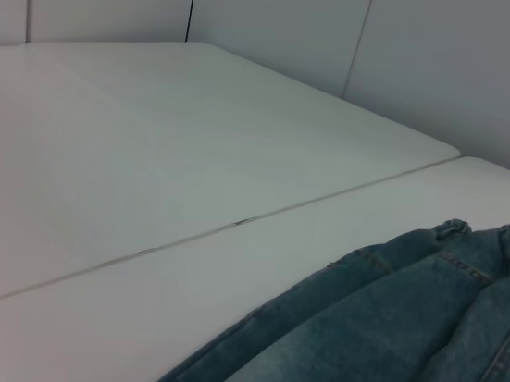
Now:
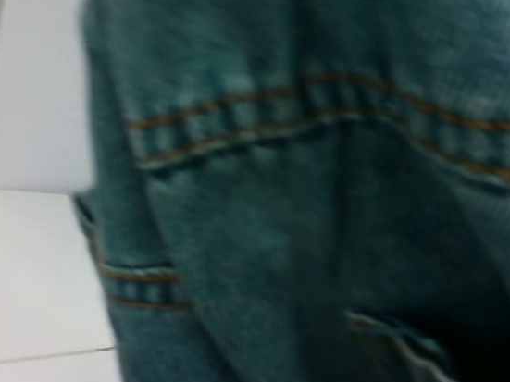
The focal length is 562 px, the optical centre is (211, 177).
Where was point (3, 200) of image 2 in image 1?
[70, 56]
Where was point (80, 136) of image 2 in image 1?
out of view
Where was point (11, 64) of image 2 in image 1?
out of view
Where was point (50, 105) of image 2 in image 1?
out of view
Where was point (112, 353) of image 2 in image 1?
[253, 227]
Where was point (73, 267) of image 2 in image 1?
[175, 136]
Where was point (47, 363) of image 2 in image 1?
[211, 242]
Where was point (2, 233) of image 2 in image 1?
[95, 101]
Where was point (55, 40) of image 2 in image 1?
out of view
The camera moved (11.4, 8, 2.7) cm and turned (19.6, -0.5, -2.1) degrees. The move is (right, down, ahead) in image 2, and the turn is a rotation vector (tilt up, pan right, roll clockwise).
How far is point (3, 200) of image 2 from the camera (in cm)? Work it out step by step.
Match in image 1: (70, 56)
Lens distortion: small
Corrected for the turn = (70, 56) rotated by (-19.6, 0.5, 2.1) degrees = (78, 246)
Disparity in x = 78 − 3 = 75 px
Pixels from centre = 78 − 211 = -133 px
Depth = (focal length × move right − pixels from centre × move ahead) / disparity = (562 × 11.4 − (-133) × 2.7) / 75 = (6406.8 − (-359.1)) / 75 = 6765.9 / 75 = 90.2 cm
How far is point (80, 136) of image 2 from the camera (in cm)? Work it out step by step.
Match in image 1: out of view, so can't triangulate
Estimated depth ≈ 109.5 cm
